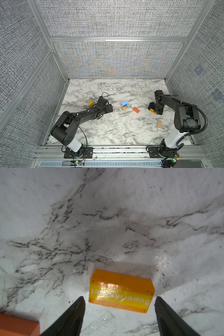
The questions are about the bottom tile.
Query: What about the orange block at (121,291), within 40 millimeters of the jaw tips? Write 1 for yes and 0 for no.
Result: 1
